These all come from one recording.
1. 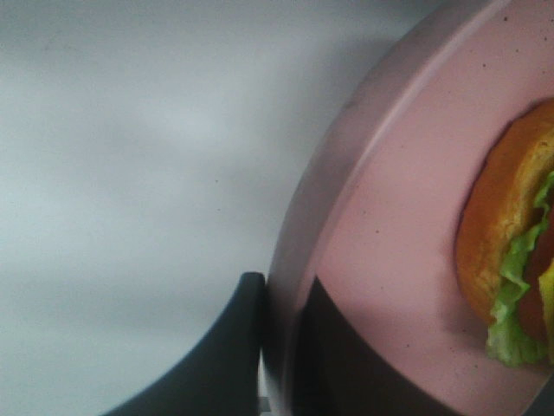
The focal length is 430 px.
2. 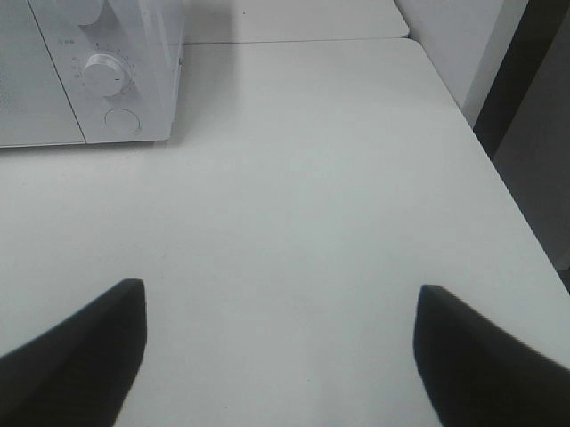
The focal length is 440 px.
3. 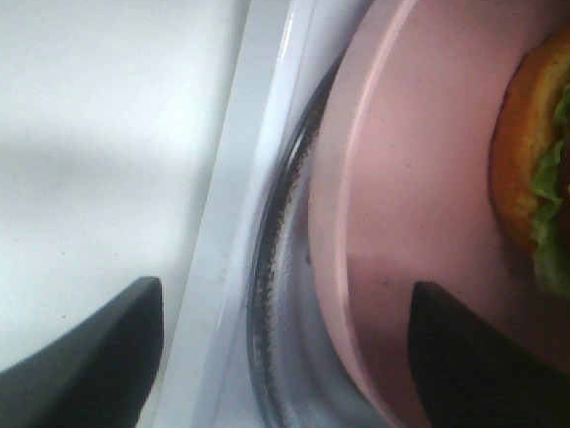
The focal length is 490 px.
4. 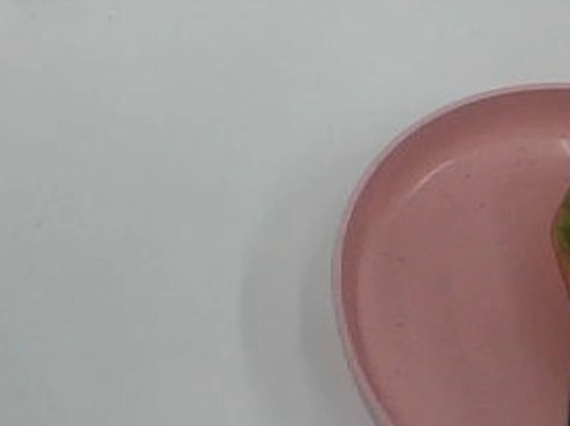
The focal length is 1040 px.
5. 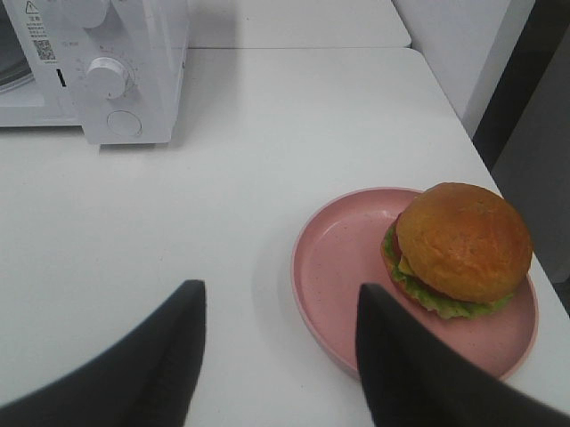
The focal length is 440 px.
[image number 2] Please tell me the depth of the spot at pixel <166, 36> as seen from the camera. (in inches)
approx. 20.1 inches

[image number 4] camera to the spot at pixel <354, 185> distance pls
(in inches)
approx. 17.5 inches

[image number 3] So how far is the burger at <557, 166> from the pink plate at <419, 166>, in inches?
approx. 1.8 inches

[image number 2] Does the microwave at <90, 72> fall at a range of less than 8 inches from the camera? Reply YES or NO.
NO

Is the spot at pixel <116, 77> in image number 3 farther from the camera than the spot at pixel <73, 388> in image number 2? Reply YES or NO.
YES

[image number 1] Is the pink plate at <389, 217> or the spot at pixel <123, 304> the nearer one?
the pink plate at <389, 217>

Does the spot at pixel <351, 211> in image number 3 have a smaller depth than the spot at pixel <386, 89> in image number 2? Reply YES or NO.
YES

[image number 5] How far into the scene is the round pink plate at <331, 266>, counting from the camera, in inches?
approx. 16.1 inches

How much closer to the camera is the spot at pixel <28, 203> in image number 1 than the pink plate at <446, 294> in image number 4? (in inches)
8.2 inches

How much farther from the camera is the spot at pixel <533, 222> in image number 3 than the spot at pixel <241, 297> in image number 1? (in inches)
3.0 inches

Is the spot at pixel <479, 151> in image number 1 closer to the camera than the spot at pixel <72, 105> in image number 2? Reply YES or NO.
YES

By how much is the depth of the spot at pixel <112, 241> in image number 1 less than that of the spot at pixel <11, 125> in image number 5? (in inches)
10.5 inches

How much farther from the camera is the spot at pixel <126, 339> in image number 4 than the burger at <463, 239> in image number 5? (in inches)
2.5 inches

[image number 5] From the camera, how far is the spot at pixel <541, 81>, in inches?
approx. 42.0 inches

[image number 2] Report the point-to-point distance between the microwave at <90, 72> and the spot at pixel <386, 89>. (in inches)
approx. 14.3 inches

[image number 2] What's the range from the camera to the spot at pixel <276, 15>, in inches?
approx. 28.8 inches

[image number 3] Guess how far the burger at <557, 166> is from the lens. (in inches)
approx. 6.5 inches

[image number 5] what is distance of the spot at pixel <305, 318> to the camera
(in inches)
approx. 14.0 inches

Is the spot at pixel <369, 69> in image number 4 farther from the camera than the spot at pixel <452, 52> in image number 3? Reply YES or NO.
YES

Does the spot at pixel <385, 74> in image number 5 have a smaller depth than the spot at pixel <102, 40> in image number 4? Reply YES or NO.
NO

